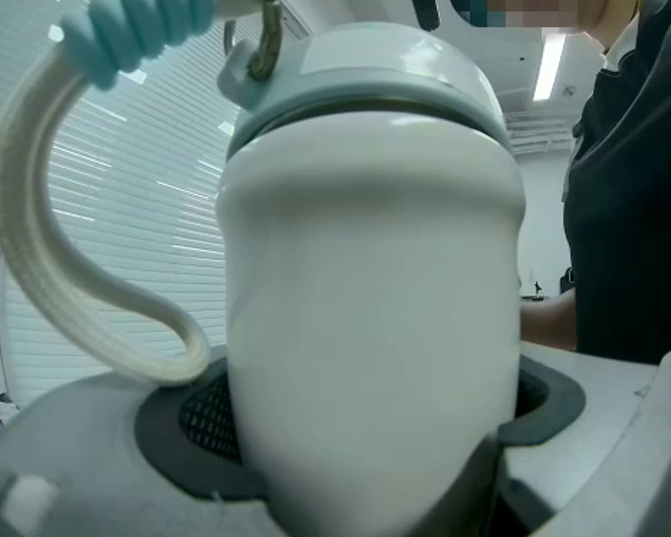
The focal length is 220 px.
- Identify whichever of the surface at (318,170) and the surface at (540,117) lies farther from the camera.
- Looks like the surface at (540,117).
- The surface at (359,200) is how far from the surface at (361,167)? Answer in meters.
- Best guess: 0.01 m.
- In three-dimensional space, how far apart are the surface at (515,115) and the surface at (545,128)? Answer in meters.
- Somewhere around 0.48 m.
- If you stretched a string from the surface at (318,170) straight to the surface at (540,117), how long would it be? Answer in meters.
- Looks like 3.70 m.
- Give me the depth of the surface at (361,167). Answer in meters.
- That's 0.05 m.
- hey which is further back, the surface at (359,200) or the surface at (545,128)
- The surface at (545,128) is deeper.
